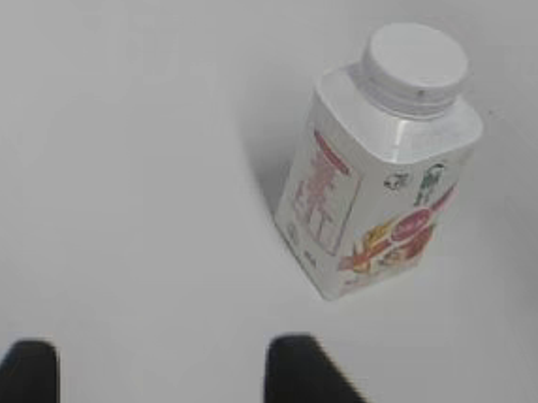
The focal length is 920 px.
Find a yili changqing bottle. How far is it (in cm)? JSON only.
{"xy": [377, 174], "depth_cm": 36.7}
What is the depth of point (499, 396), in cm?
38.6
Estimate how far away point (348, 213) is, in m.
0.383
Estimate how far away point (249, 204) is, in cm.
45.2
